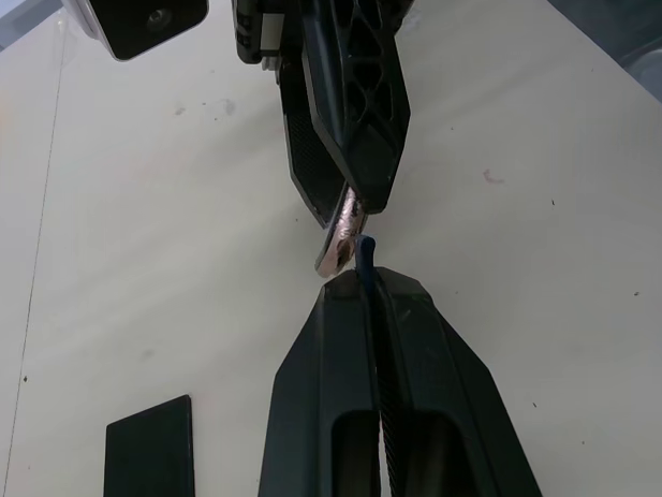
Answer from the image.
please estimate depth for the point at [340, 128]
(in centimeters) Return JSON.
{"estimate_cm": 10.3}
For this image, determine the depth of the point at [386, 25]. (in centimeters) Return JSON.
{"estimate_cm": 11.0}
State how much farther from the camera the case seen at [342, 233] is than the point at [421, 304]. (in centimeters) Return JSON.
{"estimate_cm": 3.6}
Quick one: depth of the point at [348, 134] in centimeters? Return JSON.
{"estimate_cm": 10.3}
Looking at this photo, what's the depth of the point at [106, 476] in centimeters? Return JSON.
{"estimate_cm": 24.2}
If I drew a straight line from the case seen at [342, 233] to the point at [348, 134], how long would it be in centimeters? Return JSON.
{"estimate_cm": 2.5}
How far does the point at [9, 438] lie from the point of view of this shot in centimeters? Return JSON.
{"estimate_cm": 30.0}
